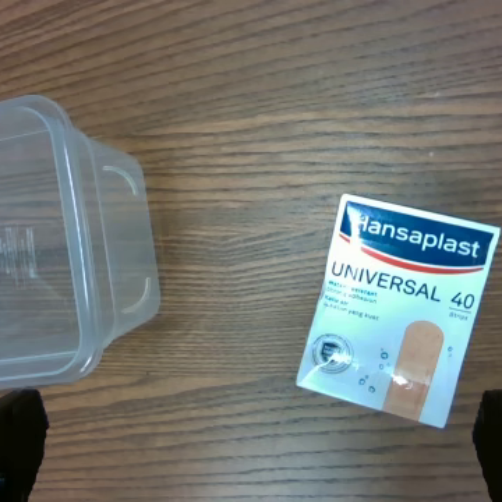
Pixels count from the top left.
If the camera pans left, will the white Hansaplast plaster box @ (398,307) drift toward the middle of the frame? No.
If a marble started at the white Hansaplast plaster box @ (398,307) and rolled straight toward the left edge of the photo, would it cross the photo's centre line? Yes.
